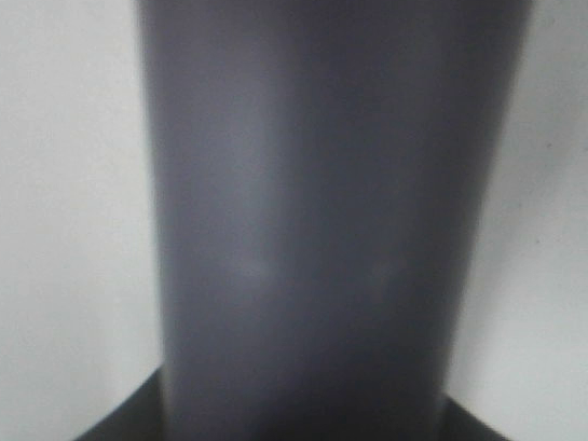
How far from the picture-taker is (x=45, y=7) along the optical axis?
0.13 m

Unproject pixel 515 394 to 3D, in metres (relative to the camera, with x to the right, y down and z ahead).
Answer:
(0.066, 0.052, 0.166)

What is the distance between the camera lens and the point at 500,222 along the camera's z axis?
140 mm

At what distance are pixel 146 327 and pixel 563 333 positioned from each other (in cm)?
12.2

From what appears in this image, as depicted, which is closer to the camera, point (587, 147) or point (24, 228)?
point (587, 147)

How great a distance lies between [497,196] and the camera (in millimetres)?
137

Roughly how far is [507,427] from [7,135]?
171 mm

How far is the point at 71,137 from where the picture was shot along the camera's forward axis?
5.69 inches

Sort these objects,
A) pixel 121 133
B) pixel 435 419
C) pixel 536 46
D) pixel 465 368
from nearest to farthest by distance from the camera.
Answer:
pixel 435 419
pixel 536 46
pixel 121 133
pixel 465 368

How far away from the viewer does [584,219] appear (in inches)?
5.41

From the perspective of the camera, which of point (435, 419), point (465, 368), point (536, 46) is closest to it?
point (435, 419)

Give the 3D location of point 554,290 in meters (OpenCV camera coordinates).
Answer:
(0.069, 0.019, 0.147)

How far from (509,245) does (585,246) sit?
18 mm

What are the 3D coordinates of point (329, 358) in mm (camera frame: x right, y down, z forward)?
(5, 18, 70)

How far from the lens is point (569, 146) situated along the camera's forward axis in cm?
13.0

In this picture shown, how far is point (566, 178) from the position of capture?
133 millimetres

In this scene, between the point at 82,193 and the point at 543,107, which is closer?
the point at 543,107

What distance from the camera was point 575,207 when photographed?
0.447 ft

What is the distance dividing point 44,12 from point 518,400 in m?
0.17

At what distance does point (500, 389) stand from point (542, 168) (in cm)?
7.1

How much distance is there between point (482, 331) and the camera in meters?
0.16

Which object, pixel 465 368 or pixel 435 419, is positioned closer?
pixel 435 419
